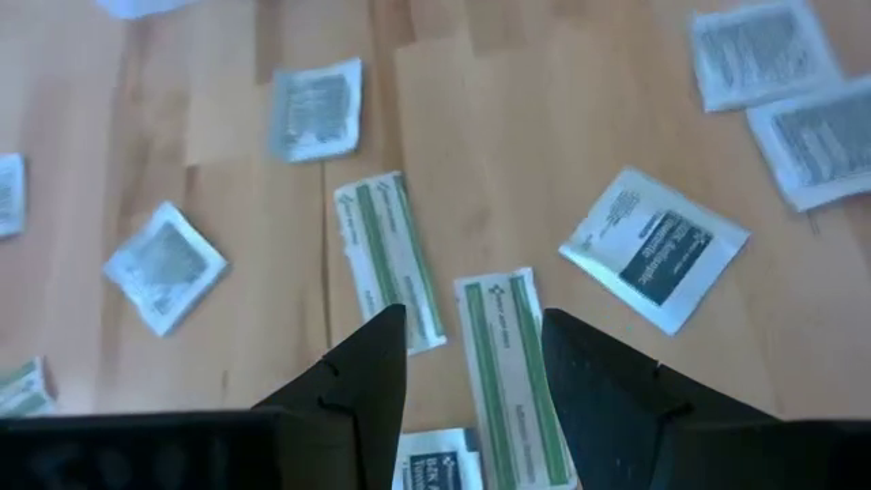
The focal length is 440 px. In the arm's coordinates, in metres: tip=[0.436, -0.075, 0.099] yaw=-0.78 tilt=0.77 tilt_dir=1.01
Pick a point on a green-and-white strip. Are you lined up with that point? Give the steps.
Green-and-white strip: at (508, 370)
Spot straight below the gripper: (504, 369)
Gap right in the image ≈ 0.001 m
Gap up in the image ≈ -0.001 m
Image right, in the arm's axes = (cos(yaw), sin(yaw)) = (cos(-0.78), sin(-0.78)) = (0.711, -0.703)
Image up, in the arm's axes = (-sin(yaw), cos(yaw)) = (0.703, 0.711)
Move = gap right × image right + gap up × image up = 0.001 × (0.711, -0.703) + (-0.001) × (0.703, 0.711) = (0.000, -0.001) m
New position = tip + move = (0.436, -0.075) + (0.000, -0.001) = (0.436, -0.076) m
Distance to move = √(0.000² + (-0.001)²) = 0.001 m
Lined up (within 0.02 m)? 0.001 < 0.02, so yes
